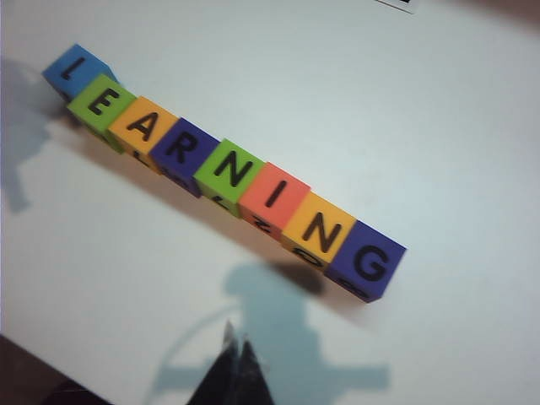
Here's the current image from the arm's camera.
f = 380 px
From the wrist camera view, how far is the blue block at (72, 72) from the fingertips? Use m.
0.405 m
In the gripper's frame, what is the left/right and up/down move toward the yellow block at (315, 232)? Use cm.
right by 4.2 cm, then down by 12.3 cm
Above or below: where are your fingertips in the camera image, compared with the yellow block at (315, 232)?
below
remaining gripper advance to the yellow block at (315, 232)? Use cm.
21.9 cm
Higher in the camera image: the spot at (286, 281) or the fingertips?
the spot at (286, 281)
